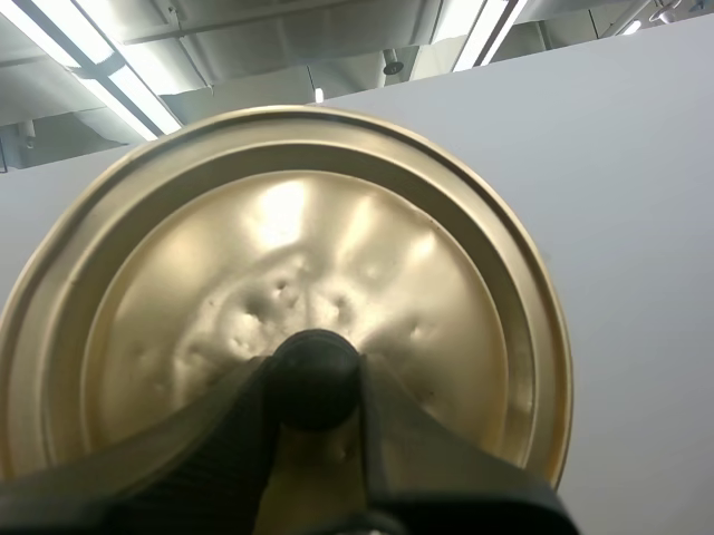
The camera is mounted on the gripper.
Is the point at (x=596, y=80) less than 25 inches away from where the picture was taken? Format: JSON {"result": true}
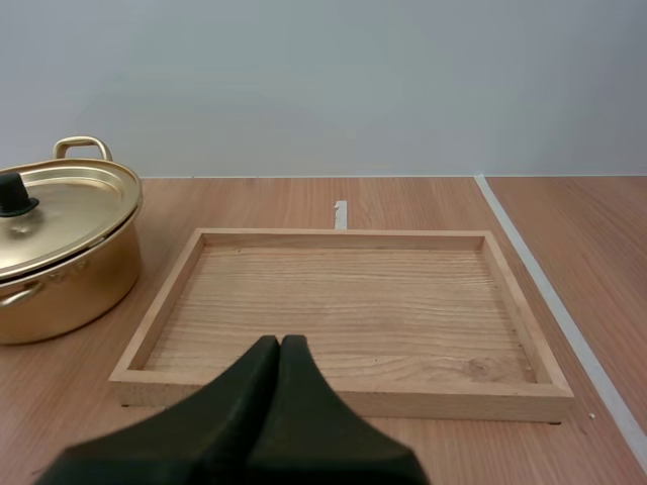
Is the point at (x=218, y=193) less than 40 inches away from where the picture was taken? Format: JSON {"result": true}
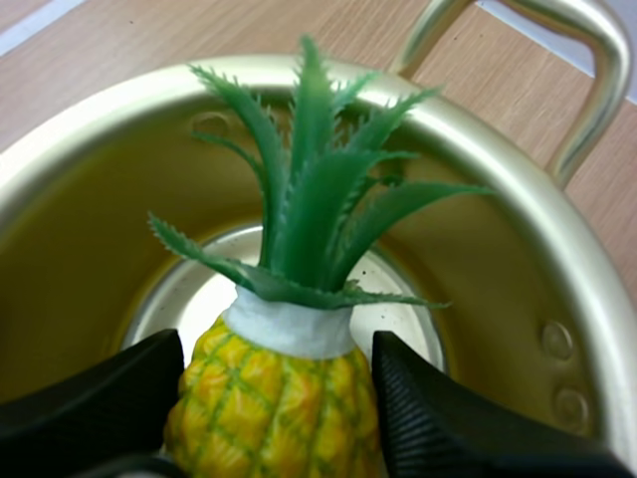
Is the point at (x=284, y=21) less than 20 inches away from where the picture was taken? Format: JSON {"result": true}
